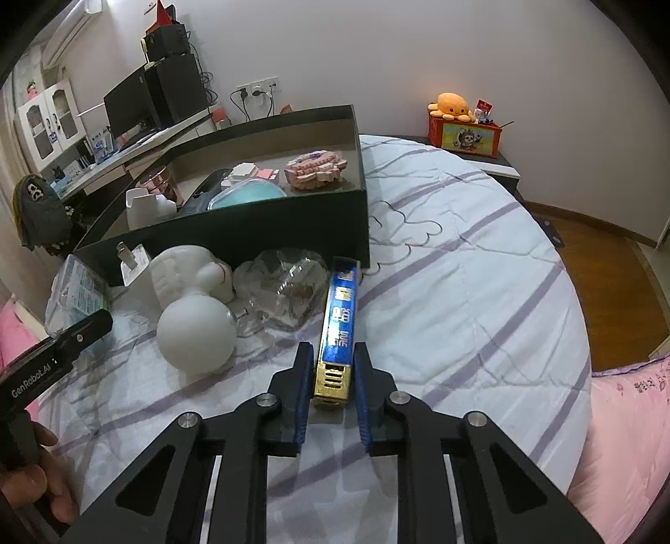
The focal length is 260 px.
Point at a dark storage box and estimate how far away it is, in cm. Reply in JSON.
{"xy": [293, 221], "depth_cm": 13.5}
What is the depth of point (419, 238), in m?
0.172
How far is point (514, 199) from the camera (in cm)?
19.8
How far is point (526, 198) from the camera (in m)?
1.209
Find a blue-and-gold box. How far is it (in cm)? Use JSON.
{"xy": [337, 321], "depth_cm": 11.7}
